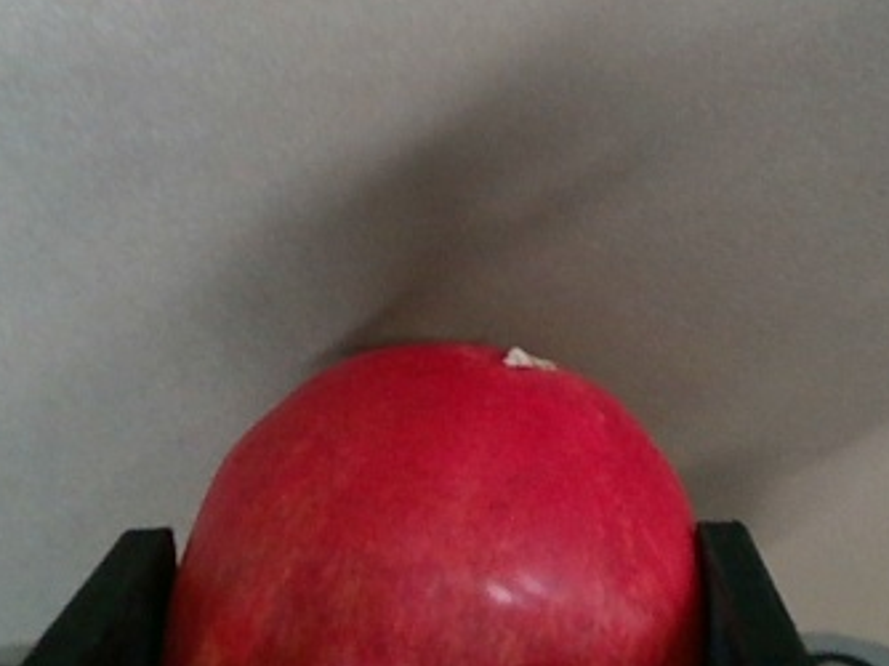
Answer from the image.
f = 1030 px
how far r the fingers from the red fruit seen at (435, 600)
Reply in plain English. The Euclidean distance from the gripper fingertips to the red fruit seen at (435, 600) is 5.0 centimeters.
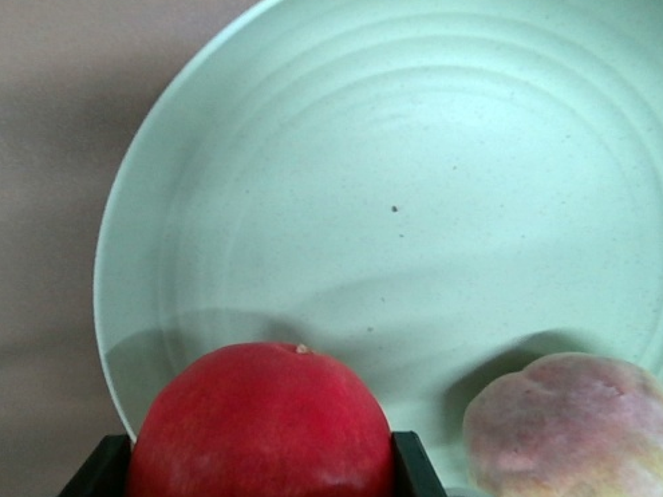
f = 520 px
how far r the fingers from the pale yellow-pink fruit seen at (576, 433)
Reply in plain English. The Euclidean distance from the gripper fingertips to the pale yellow-pink fruit seen at (576, 433) is 9.5 centimeters.
